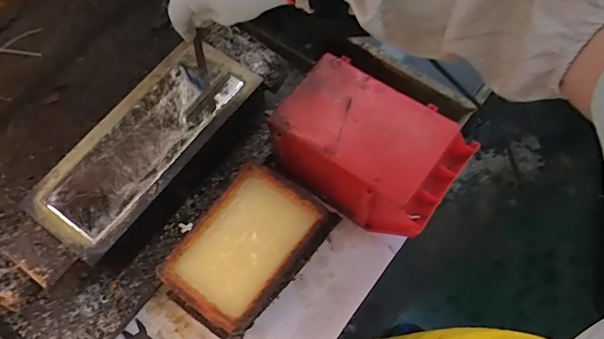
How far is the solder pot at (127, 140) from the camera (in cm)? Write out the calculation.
Edges: (224, 54), (55, 237)
Real size ≈ 35.9 cm
Size in the image = √((224 - 55)² + (237 - 54)²) = 249 px
Focal length ≈ 430 px
Depth = focal length · real size / size in the image = 430 · 35.9 / 249 = 62.0 cm
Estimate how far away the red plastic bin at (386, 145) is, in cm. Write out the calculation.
Edges: (288, 95), (441, 200)
Real size ≈ 25.6 cm
Size in the image = √((441 - 288)² + (200 - 95)²) = 186 px
Depth = focal length · real size / size in the image = 430 · 25.6 / 186 = 59.2 cm
